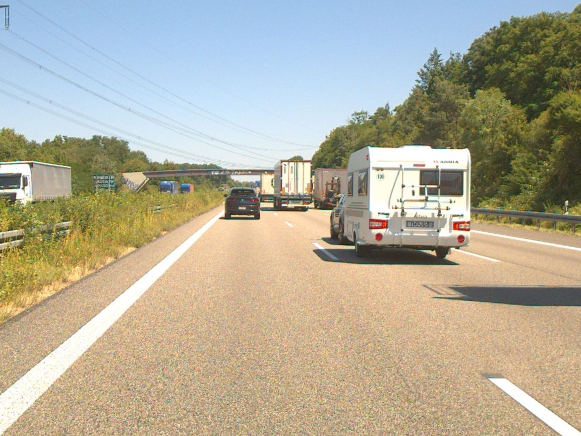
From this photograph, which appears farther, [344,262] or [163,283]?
[344,262]

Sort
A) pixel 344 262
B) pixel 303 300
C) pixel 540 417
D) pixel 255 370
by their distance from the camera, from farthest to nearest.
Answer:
pixel 344 262, pixel 303 300, pixel 255 370, pixel 540 417

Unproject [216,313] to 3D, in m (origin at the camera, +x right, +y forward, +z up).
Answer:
(-0.92, 9.99, -1.14)

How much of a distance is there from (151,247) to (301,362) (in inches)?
569

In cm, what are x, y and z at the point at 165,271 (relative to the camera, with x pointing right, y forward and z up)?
(-239, 1526, -97)

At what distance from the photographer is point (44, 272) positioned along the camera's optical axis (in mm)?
12236

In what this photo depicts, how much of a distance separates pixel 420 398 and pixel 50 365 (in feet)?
10.5

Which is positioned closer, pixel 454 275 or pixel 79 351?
pixel 79 351

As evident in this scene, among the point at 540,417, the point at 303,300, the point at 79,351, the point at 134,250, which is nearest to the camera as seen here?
the point at 540,417

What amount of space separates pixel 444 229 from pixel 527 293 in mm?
4068

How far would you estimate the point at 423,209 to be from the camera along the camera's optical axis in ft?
53.7

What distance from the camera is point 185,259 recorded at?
18.0 m

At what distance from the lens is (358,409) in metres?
5.76

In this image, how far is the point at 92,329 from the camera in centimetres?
883

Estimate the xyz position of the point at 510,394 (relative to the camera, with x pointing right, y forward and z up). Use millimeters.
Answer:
(1708, 6330, -1299)

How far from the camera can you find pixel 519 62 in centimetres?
7447

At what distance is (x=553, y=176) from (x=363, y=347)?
42.1 meters

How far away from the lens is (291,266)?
16.7 meters

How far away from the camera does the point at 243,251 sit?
20.5 metres

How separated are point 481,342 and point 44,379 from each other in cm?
443

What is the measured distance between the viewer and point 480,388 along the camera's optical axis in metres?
6.47

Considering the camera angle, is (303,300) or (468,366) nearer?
(468,366)

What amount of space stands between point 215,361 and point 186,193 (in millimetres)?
51411
